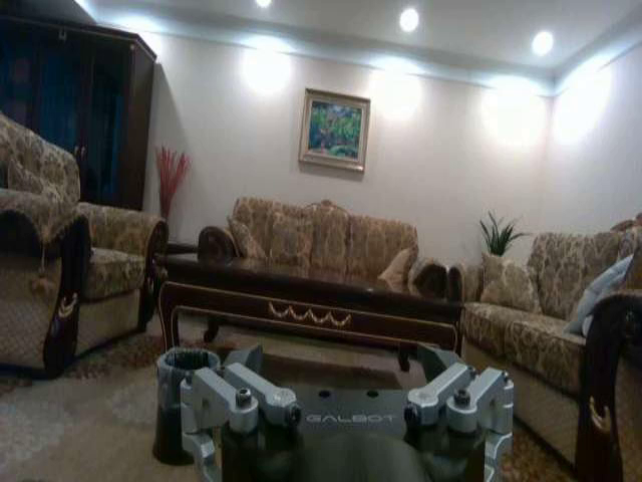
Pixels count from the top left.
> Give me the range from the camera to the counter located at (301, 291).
1.78 m.
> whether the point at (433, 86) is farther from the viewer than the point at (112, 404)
Yep.
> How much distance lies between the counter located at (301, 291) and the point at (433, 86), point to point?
The distance is about 3.00 m.
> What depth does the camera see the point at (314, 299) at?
It's 1.78 m away.
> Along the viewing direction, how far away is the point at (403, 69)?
The point at (403, 69) sits about 3.86 m away.
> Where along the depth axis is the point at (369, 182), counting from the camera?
Roughly 3.85 m.
